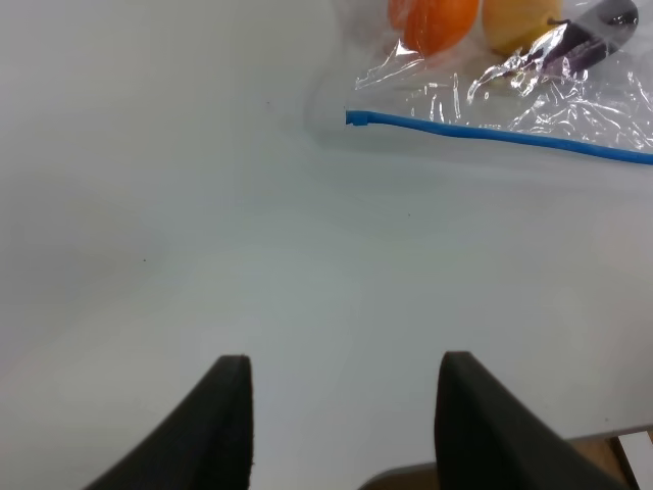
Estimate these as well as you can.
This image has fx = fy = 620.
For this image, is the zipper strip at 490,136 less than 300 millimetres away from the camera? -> No.
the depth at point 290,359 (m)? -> 0.380 metres.
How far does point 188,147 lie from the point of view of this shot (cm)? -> 47.4 centimetres.
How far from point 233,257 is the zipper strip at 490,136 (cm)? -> 23.9 centimetres.
